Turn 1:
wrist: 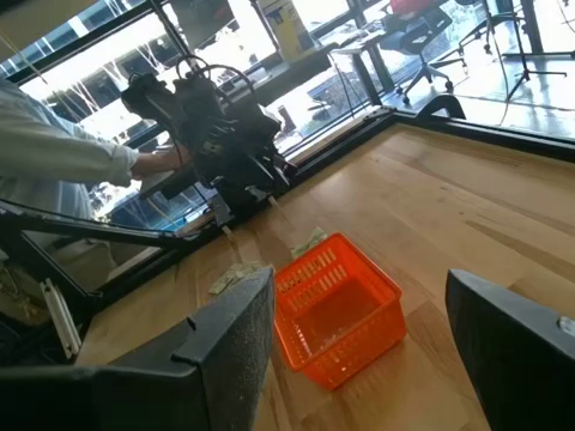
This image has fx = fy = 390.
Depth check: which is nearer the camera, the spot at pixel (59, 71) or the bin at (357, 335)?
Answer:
bin at (357, 335)
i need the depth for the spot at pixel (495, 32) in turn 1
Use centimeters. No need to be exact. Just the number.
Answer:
321
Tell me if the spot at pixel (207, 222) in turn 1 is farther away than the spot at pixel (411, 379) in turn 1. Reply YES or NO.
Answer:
YES
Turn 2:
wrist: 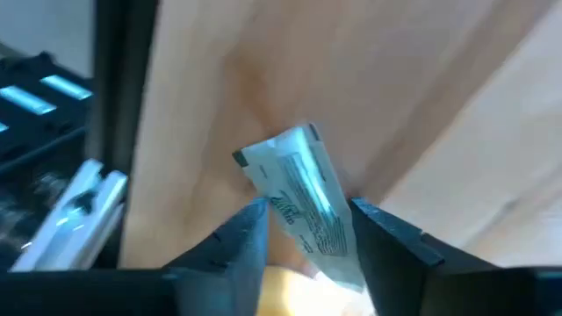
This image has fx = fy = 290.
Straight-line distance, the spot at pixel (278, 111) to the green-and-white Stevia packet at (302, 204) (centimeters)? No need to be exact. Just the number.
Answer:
3
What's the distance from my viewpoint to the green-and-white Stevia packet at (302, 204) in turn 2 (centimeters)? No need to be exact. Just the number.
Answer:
10
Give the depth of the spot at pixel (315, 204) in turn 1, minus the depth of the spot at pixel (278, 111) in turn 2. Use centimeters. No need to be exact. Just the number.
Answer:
60
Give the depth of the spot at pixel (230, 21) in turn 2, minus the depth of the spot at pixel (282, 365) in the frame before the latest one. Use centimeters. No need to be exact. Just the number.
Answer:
-33
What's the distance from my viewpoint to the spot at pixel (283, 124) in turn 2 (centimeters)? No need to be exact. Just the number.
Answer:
9
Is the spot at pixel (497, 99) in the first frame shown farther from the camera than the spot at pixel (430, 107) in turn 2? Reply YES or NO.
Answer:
YES
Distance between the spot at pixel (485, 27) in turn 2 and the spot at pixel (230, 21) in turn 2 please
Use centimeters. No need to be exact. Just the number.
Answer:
6
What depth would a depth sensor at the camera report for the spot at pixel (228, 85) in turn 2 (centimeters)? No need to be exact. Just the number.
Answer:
9
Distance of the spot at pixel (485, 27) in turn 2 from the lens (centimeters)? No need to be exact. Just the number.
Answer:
7
